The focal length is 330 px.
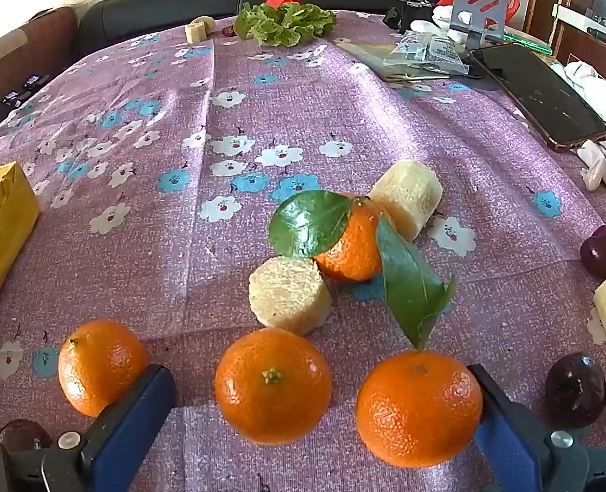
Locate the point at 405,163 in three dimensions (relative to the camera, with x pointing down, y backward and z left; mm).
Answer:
(-39, -147, -47)

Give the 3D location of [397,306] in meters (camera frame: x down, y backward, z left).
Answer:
(0.018, -0.097, -0.029)

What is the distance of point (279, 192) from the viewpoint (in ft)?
0.565

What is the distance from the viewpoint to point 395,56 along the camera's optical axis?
10.76 inches

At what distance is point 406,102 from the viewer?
0.211m

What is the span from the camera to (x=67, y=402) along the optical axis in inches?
3.96

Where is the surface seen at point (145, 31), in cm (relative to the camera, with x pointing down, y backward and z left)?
(-94.0, -110.4, 68.1)

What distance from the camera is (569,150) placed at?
20.7cm

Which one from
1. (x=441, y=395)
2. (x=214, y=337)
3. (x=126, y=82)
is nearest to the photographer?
(x=441, y=395)

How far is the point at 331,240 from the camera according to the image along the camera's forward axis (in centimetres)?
11.6

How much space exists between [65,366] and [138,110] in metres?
0.244

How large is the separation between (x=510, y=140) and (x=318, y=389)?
22.2 centimetres

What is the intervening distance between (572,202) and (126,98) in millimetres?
387

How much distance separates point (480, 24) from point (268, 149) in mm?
271

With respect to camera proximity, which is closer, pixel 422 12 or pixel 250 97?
pixel 250 97

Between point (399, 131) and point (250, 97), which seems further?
point (250, 97)

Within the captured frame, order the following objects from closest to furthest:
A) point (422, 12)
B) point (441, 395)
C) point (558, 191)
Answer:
point (441, 395)
point (558, 191)
point (422, 12)

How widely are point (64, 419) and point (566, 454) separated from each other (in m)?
0.168

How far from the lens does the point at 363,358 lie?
0.374 ft

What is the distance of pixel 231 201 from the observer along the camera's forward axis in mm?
169

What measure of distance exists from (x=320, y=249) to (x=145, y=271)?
8.4 centimetres

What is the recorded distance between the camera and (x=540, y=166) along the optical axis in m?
0.180

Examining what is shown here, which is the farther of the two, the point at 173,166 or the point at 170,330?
the point at 173,166
